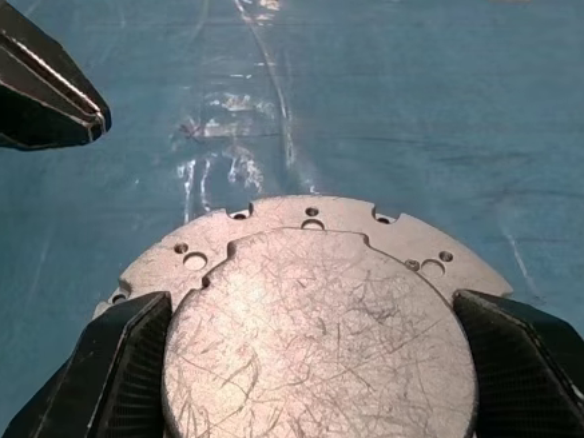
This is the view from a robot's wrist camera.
The surface at (104, 234) — depth?
[A] 10.0 inches
[B] 14.8 inches
[C] 6.8 inches
-> C
Give me the depth of the surface at (537, 79).
[A] 9.6 inches
[B] 20.6 inches
-> A
Which of these two is further from the camera: the surface at (528, 393), the surface at (110, 249)?
[A] the surface at (110, 249)
[B] the surface at (528, 393)
-> A
Please determine how far apart the surface at (110, 249) and the surface at (531, 346) are.
[A] 5.2 inches
[B] 1.8 inches
[C] 3.1 inches
[D] 1.1 inches
-> A
camera to the surface at (531, 192) distance pls
[A] 11.6 inches
[B] 7.7 inches
-> B
How far away from the viewer does the surface at (496, 100) sit?
[A] 2.0 inches
[B] 9.1 inches
[C] 4.3 inches
-> B
